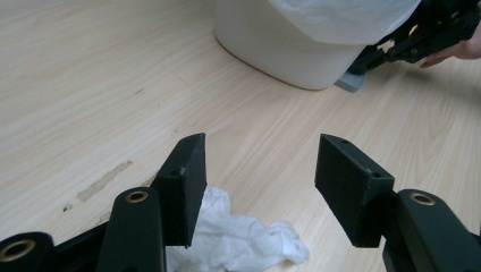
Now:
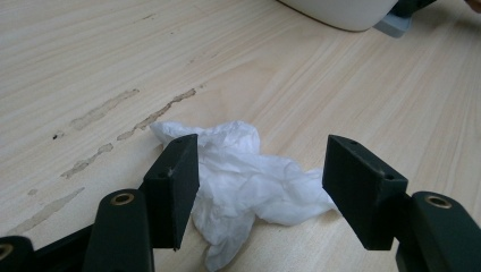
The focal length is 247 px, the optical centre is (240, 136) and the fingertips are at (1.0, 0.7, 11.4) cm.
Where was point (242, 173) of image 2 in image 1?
[215, 234]
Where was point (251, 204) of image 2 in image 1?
[220, 261]
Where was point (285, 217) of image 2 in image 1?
[249, 268]
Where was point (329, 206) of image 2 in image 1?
[285, 257]
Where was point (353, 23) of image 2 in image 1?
[314, 82]
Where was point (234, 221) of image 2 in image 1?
out of view
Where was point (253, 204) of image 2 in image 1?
[222, 261]
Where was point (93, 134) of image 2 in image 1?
[95, 204]
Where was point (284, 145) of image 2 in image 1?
[251, 203]
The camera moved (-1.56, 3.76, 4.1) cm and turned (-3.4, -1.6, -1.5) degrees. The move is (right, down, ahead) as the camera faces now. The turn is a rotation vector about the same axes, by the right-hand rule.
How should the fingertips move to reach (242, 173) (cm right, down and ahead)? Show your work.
Same point in image 1: (215, 234)
Lens distortion: small
Corrected for the turn = (215, 234) rotated by (3.4, 1.6, 1.5) degrees = (220, 217)
Disparity in y = 217 - 173 = 44 px
Pixels from centre = 217 - 136 = 81 px
Depth = (focal length * move down - pixels from centre * move ahead) / disparity = (247 * 3.76 - 81 * 4.1) / 44 = (928.72 - 332.1) / 44 = 596.62 / 44 = 13.6 cm
Right of the camera = (x - centre x) * depth / focal length = (242 - 240) * 13.6 / 247 = 0.1 cm
Down from the camera = (y - centre y) * depth / focal length = (173 - 136) * 13.6 / 247 = 2.0 cm
From the fingertips = (right, down, depth) - fingertips = (0.1, 2.0, 13.6) - (1.0, 0.7, 11.4) = (-0.9, 1.3, 2.2) cm
Between the fingers? no
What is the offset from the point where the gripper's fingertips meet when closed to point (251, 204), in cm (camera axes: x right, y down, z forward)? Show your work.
Same point in image 1: (220, 261)
Lens distortion: small
Corrected for the turn = (220, 261) rotated by (3.4, 1.6, 1.5) degrees = (224, 242)
Disparity in y = 242 - 204 = 38 px
Pixels from centre = 242 - 136 = 106 px
Depth = (focal length * move down - pixels from centre * move ahead) / disparity = (247 * 3.76 - 106 * 4.1) / 38 = (928.72 - 434.6) / 38 = 494.12 / 38 = 13.0 cm
Right of the camera = (x - centre x) * depth / focal length = (251 - 240) * 13.0 / 247 = 0.6 cm
Down from the camera = (y - centre y) * depth / focal length = (204 - 136) * 13.0 / 247 = 3.6 cm
From the fingertips = (right, down, depth) - fingertips = (0.6, 3.6, 13.0) - (1.0, 0.7, 11.4) = (-0.4, 2.9, 1.6) cm
Between the fingers? no
